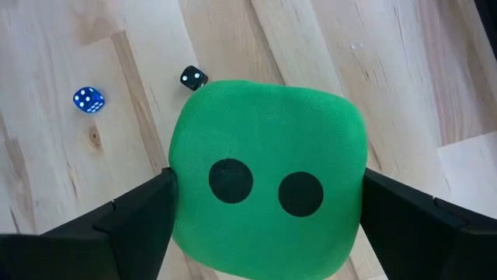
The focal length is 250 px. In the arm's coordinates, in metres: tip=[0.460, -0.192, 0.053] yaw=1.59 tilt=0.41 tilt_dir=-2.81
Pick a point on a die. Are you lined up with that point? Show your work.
Die: pixel (267, 179)
Going straight down, the gripper lands at: (272, 182)
Gap right in the image: about -0.002 m
Gap up in the image: about 0.003 m
Image right, in the arm's axes = (cos(yaw), sin(yaw)) = (cos(1.59), sin(1.59)) = (-0.019, 1.000)
Image up, in the arm's axes = (-sin(yaw), cos(yaw)) = (-1.000, -0.019)
Move = gap right * image right + gap up * image up = -0.002 * (-0.019, 1.000) + 0.003 * (-1.000, -0.019) = (-0.003, -0.002) m
New position = tip + move = (0.460, -0.192) + (-0.003, -0.002) = (0.457, -0.194) m
Distance to move = sqrt((-0.003)^2 + (-0.002)^2) = 0.004 m
Lined up (within 0.02 m)? 0.004 < 0.02, so yes
